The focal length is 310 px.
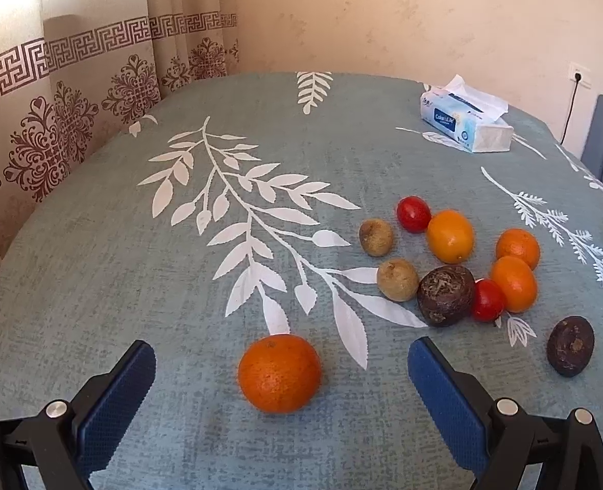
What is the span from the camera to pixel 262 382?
0.400ft

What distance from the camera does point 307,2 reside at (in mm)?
861

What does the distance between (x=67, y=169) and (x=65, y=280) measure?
0.209 m

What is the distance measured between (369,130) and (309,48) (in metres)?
0.810

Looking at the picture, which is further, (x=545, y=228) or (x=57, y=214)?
(x=545, y=228)

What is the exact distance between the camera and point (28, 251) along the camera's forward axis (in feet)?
0.613

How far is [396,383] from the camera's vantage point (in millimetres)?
152

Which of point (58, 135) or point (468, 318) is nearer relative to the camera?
point (468, 318)

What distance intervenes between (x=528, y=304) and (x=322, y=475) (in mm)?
170

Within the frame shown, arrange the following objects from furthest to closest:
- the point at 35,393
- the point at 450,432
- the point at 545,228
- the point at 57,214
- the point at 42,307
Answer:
the point at 545,228, the point at 57,214, the point at 42,307, the point at 35,393, the point at 450,432

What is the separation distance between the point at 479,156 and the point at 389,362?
320 millimetres

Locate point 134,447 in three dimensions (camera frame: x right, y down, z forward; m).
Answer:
(-0.080, 0.099, 0.113)

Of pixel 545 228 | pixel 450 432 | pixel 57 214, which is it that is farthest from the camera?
pixel 545 228

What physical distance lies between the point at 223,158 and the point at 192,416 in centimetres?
25.8

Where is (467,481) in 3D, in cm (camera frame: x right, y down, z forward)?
(8.5, 11.5, 10.6)

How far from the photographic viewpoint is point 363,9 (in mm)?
867

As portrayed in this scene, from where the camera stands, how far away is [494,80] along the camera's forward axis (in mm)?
972

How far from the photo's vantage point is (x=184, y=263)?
8.36 inches

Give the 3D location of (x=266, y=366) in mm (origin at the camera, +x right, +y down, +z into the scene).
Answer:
(-14, 51, 125)

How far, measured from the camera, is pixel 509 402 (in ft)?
0.209

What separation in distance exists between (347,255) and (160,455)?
0.174 metres

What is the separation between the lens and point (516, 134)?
0.438 meters

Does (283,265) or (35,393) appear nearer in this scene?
(35,393)
